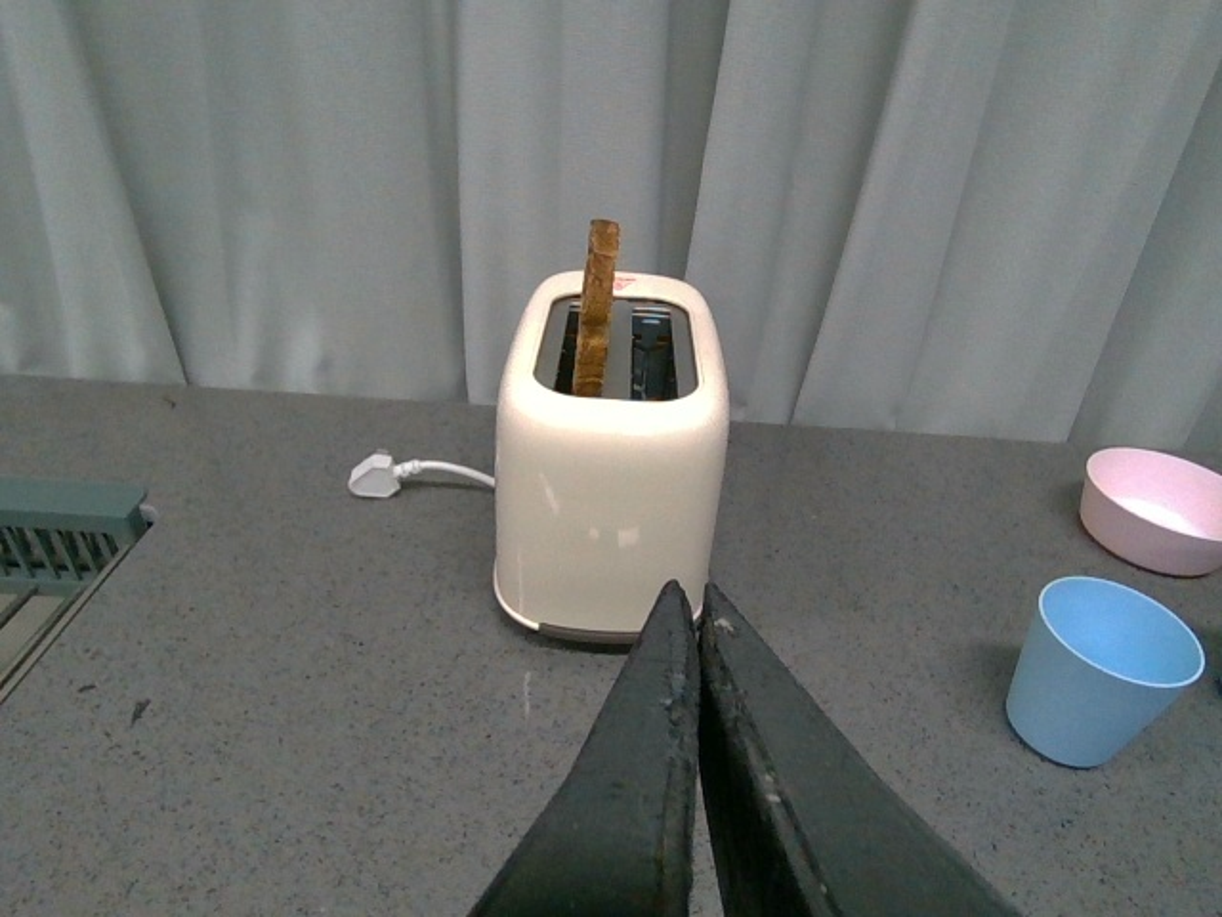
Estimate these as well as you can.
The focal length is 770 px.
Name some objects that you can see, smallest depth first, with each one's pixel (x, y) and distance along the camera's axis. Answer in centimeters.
1. white toaster: [613, 497]; 39.9 cm
2. blue cup: [1100, 660]; 42.1 cm
3. green dish rack: [60, 541]; 56.8 cm
4. pink bowl: [1154, 511]; 61.3 cm

